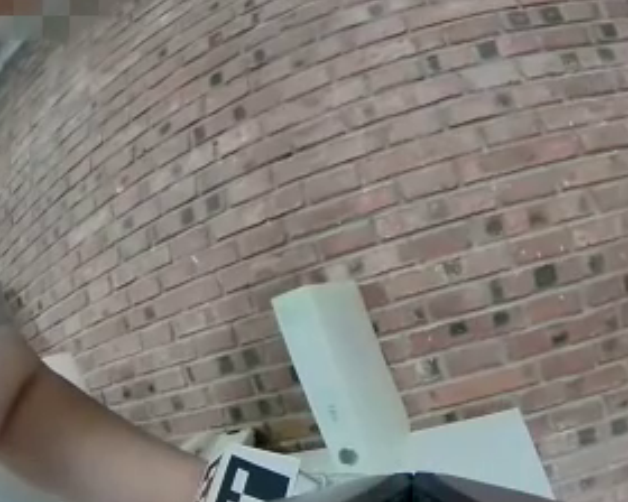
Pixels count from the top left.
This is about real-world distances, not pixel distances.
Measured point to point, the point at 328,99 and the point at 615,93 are 587 mm apart.
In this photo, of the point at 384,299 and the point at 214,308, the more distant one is the point at 214,308.
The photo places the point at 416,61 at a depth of 641 mm.
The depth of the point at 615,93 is 483 mm.
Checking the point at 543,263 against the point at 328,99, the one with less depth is the point at 543,263.
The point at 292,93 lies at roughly 739 mm from the camera.
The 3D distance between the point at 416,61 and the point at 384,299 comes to 487 mm.
